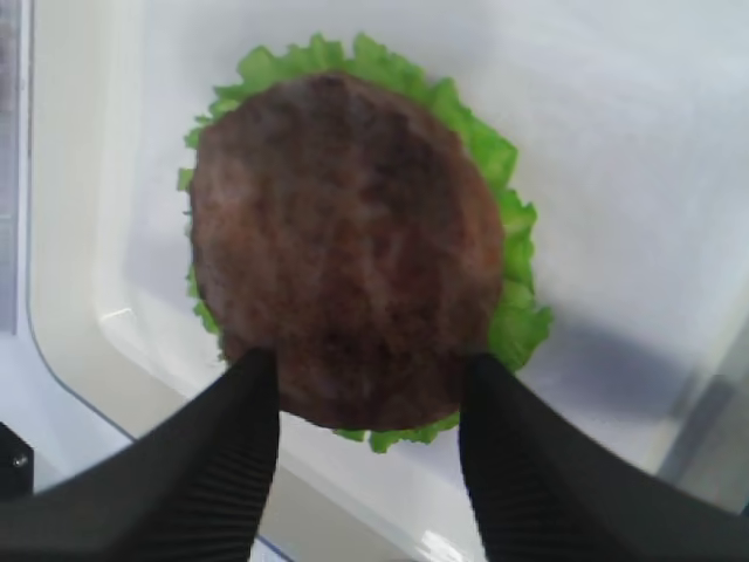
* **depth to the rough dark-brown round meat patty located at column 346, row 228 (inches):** 5
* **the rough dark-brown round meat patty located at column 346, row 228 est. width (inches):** 3
